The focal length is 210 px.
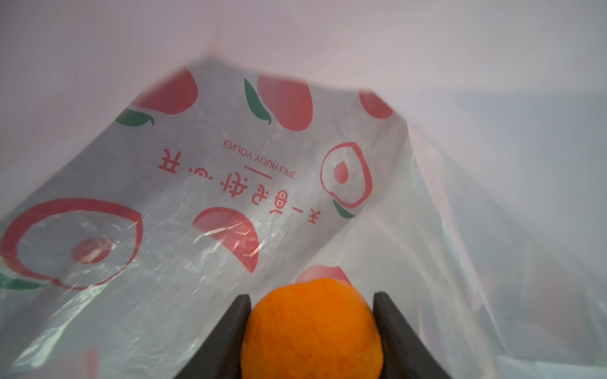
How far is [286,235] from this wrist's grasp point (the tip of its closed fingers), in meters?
0.105

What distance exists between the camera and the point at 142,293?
0.151 meters

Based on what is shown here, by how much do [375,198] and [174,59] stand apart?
223 mm

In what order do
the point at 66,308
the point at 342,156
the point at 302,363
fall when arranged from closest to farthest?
the point at 302,363, the point at 66,308, the point at 342,156

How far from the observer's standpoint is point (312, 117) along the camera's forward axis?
21.2 centimetres

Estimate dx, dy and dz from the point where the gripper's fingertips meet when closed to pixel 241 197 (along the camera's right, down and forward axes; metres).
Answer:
(-0.055, -0.042, 0.086)

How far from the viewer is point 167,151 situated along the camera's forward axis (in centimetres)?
15.9

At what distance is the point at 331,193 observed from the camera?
220mm

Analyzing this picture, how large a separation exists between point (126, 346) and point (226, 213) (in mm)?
106

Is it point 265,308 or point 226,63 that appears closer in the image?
point 265,308

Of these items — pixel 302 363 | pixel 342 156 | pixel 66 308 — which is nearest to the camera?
pixel 302 363

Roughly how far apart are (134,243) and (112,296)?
0.114ft

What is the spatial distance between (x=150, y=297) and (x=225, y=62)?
180 mm

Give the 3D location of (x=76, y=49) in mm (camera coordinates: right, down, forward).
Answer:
(-149, -84, 138)

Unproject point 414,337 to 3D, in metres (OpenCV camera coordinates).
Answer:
(0.036, 0.046, 0.069)

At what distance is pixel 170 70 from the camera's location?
16.1cm

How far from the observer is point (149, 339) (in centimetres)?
15.2

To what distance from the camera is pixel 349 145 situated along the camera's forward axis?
23.1 cm

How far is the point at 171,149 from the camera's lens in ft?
0.527

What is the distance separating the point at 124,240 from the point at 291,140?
147 mm

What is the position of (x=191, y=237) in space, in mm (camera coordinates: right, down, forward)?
(-88, 37, 165)

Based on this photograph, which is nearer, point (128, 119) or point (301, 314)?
point (301, 314)

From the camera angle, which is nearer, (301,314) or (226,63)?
(301,314)

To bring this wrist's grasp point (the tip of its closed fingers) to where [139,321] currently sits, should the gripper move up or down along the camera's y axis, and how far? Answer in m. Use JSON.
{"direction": "down", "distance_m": 0.039}

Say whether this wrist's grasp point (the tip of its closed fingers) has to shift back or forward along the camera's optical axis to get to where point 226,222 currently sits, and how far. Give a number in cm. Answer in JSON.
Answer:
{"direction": "forward", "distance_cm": 8.1}

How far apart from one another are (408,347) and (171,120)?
0.189 m

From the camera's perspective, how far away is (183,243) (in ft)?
0.534
